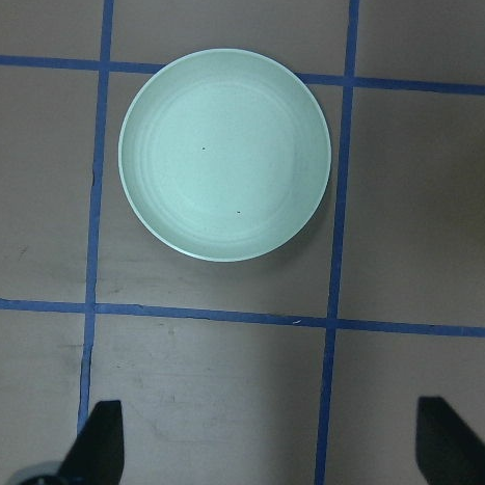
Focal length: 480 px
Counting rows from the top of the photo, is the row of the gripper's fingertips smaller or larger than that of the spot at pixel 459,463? smaller
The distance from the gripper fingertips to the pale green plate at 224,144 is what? 13.6 inches
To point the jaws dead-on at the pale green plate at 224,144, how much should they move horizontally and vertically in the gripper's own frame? 0.7 inches left, 4.5 inches up
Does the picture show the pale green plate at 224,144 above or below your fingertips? above
